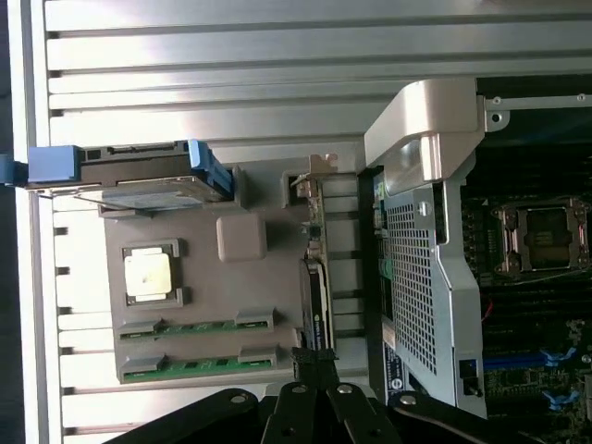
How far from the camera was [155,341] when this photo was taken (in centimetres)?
35.5

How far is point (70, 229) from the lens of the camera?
36.5cm

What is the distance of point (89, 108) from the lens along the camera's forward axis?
368 millimetres

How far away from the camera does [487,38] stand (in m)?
0.379

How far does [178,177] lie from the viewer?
215 millimetres

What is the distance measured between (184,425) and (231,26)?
1.267 feet

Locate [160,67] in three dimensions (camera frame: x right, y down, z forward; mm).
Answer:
(-138, -163, 371)

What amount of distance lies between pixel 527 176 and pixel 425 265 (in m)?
0.202

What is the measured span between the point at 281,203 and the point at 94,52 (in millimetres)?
248

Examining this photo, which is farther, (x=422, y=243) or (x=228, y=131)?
(x=228, y=131)

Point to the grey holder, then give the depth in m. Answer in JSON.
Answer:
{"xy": [258, 296], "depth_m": 0.358}

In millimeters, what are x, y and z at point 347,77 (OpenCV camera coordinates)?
(54, -154, 375)

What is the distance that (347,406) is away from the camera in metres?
0.096

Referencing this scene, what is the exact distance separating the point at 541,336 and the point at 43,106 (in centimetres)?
54.9

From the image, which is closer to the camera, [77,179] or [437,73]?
[77,179]

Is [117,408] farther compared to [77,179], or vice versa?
[117,408]

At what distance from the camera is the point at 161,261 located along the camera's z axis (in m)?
0.344

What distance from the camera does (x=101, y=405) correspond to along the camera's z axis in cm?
35.9
